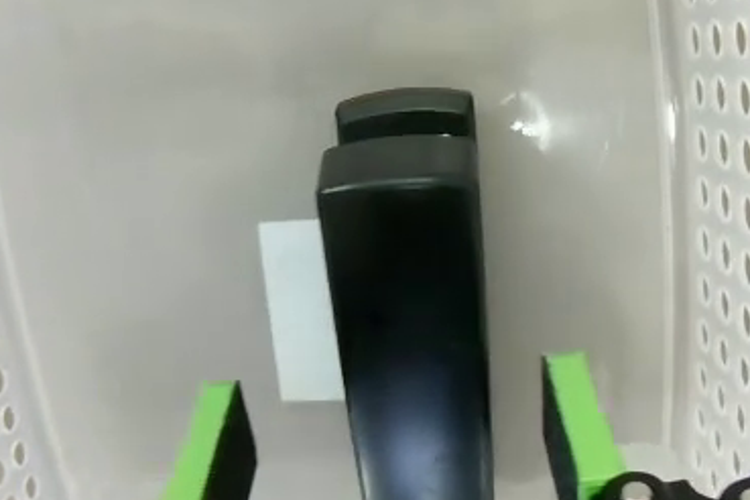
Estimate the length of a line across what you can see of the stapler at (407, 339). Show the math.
Actual size ~ 2.8 cm
Edges: (337, 344), (486, 335)
Size in the image = sqrt((486 - 337)**2 + (344 - 335)**2) = 149 px
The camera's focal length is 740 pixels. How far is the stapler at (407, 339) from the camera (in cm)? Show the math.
Distance from the camera = focal length * actual size / size in the image = 740 * 2.8 / 149 = 13.9 cm
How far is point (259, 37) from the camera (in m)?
0.177
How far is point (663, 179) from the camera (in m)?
0.173
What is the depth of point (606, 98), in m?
0.170
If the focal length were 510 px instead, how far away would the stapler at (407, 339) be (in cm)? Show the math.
Distance from the camera = focal length * actual size / size in the image = 510 * 2.8 / 149 = 9.6 cm
